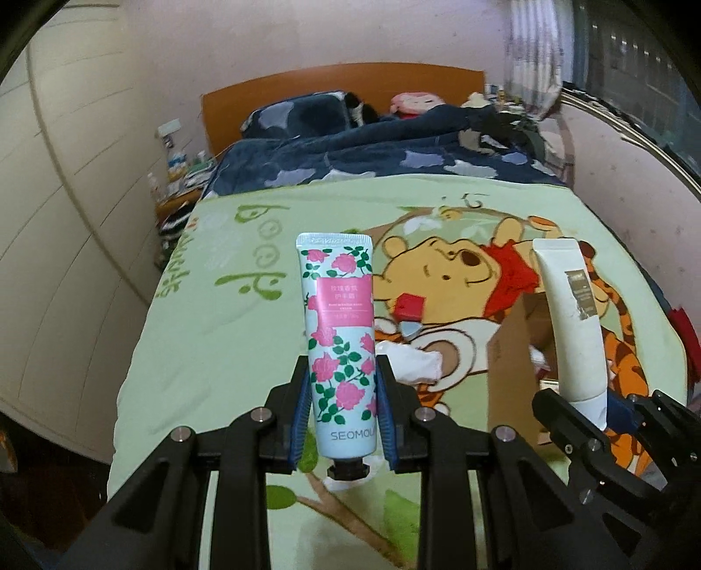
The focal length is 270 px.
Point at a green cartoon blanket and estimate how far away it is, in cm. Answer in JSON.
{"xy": [222, 335], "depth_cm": 54.3}
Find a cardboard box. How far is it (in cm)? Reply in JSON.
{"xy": [512, 382], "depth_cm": 33.2}
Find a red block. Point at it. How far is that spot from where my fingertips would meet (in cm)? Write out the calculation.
Where the fingertips would meet: at (343, 363), depth ~ 13.1 cm
Red block: at (410, 305), depth ~ 52.0 cm
Forward = object depth - fingertip depth = 52.0 - 13.1 = 38.9 cm
Right of the fingertips ~ 13.1 cm
Down from the fingertips ~ -1.0 cm
Distance = sqrt(forward**2 + right**2 + down**2) = sqrt(38.9**2 + 13.1**2 + (-1.0)**2) = 41.1 cm
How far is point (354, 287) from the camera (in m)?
0.121
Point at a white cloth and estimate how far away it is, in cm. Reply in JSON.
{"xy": [415, 367], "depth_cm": 43.5}
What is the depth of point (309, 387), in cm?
10.4
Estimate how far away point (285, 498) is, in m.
0.333
